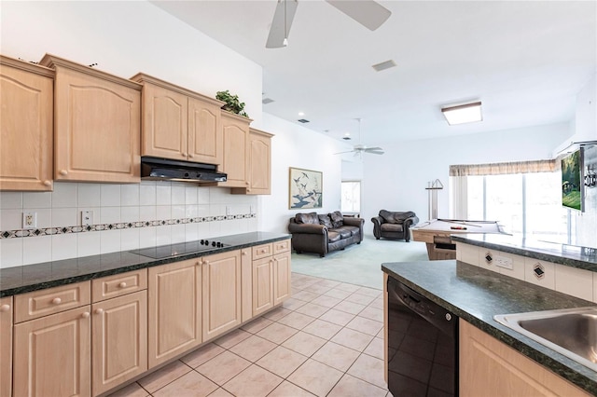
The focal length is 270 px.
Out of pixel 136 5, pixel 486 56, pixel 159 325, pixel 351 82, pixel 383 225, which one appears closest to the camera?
pixel 159 325

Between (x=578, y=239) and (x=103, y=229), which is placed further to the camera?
(x=578, y=239)

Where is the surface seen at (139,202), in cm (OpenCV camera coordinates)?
(-141, 4, 242)

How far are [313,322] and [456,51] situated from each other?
3.56 metres

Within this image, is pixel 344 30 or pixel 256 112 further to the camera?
pixel 256 112

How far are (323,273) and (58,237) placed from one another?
3.66 metres

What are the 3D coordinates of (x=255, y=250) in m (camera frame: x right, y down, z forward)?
(-0.45, 0.54, 2.84)

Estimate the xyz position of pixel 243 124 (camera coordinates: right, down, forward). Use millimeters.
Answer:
(-616, -837, 3074)

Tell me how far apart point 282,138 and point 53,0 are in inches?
176

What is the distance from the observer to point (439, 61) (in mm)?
3508

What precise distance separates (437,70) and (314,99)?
1.98 meters

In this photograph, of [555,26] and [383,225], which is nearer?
[555,26]

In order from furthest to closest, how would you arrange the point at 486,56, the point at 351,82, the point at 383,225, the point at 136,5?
the point at 383,225 → the point at 351,82 → the point at 486,56 → the point at 136,5

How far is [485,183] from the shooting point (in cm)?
746

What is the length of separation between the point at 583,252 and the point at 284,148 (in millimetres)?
5383

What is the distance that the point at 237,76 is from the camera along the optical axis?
132 inches

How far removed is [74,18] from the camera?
6.80 feet

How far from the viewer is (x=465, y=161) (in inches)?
300

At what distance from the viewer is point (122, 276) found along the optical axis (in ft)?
5.98

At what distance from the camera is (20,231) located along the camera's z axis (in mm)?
1802

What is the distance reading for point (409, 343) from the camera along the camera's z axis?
4.85 feet

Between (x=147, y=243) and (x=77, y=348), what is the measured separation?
3.23 feet

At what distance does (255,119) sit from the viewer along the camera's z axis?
3.62 m
